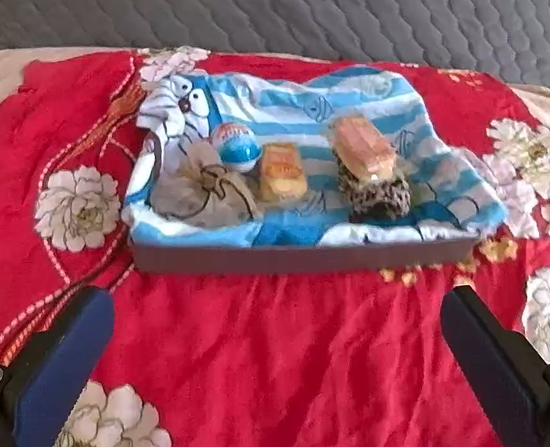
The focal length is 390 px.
Q1. Estimate the distance from the camera to the spot at pixel (176,211). In mm, please. Digits only.
A1. 315

Q2. is the small orange wrapped snack at (281,173) behind the blue-and-white striped cartoon cloth at (320,107) depth-wise
A2. nope

Q3. With the leopard-print scrunchie at (380,196) as zero, what's the depth of the spot at pixel (369,16)? In mm, please. Digits only.
A3. 281

Q4. Straight-line distance, the grey drawstring pouch at (204,187) to the leopard-print scrunchie at (380,196)? In mm, please. Digits only.
A4. 150

Q5. Where along the depth axis is the longer wrapped cake at (363,141), counting from the camera? In mm, please. Digits only.
A5. 346

Q6. Range to the blue-and-white egg-shaped toy at (236,144)? In mm, please. Digits only.
A6. 356

Q7. Does the shallow grey rectangular tray at (300,259) fall at a range of less than 490 millimeters from the camera?
A7. yep

Q8. What's the depth of the spot at pixel (242,282) in this frame? In mm, please. Digits only.
A8. 318

